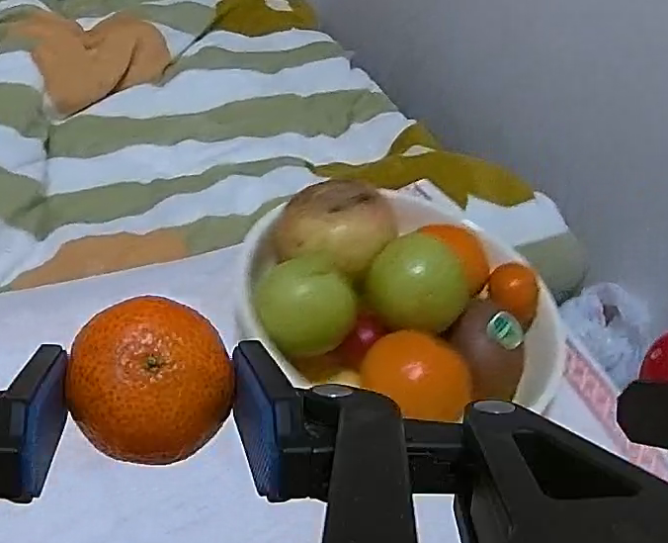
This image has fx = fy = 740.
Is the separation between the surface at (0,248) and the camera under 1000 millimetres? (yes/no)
Yes
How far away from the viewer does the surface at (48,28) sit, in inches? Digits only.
35.2
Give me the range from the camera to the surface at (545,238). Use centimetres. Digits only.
72.9
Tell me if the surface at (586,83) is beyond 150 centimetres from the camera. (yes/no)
No
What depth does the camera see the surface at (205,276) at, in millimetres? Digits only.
446
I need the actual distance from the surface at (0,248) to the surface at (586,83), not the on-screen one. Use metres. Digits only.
0.747
